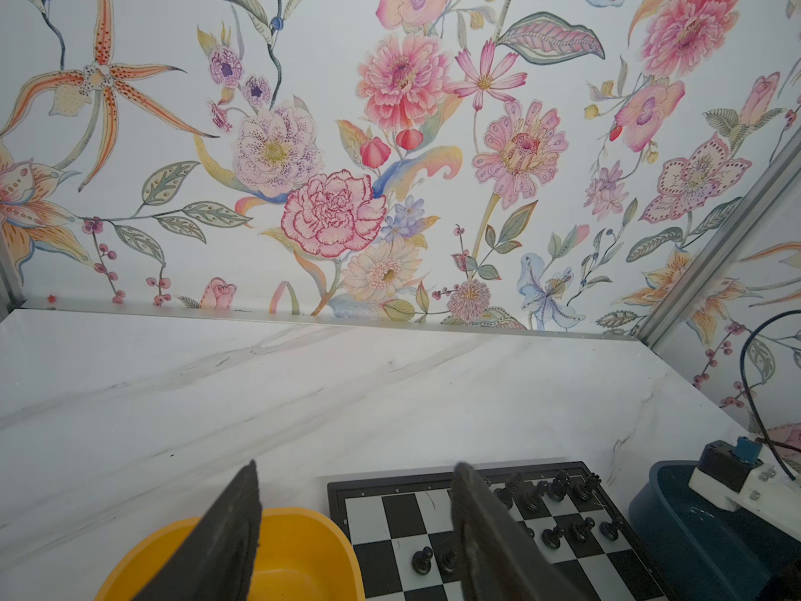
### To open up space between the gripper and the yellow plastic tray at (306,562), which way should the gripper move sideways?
right

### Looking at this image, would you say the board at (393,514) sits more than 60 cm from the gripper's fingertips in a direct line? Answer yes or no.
No

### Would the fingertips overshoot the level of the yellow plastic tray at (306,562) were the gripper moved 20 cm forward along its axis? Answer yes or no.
Yes

